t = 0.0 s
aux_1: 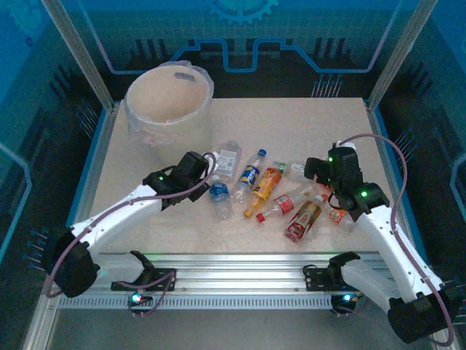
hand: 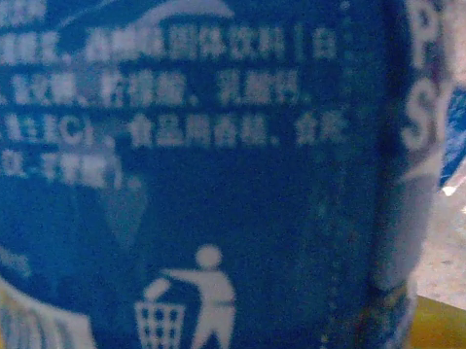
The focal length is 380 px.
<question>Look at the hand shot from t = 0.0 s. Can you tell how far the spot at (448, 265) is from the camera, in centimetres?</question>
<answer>about 20.2 cm</answer>
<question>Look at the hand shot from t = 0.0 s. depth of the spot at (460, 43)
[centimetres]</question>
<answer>about 20.2 cm</answer>
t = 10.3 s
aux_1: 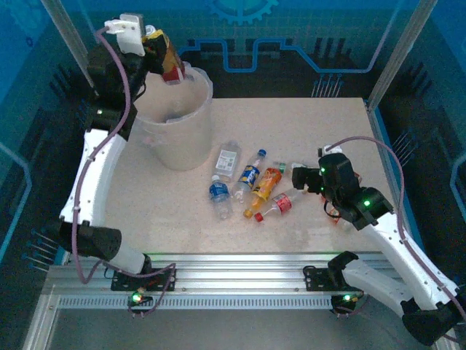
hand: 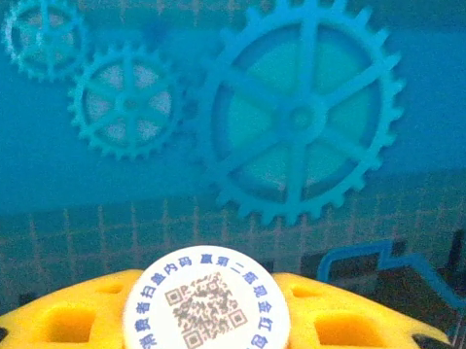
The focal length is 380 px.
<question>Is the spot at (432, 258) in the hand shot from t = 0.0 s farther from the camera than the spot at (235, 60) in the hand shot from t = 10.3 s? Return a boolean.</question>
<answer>false</answer>
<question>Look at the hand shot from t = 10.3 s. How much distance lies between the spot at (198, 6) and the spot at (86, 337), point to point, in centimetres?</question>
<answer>about 37.4 cm</answer>
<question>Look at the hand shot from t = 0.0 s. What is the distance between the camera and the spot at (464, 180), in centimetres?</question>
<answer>about 20.0 cm</answer>
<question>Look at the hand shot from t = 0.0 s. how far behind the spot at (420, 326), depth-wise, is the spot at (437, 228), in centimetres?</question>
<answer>about 13.1 cm</answer>
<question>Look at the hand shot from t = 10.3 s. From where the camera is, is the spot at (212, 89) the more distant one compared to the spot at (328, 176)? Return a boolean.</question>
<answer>false</answer>
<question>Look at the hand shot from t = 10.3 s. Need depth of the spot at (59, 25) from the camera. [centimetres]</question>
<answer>about 34.2 cm</answer>
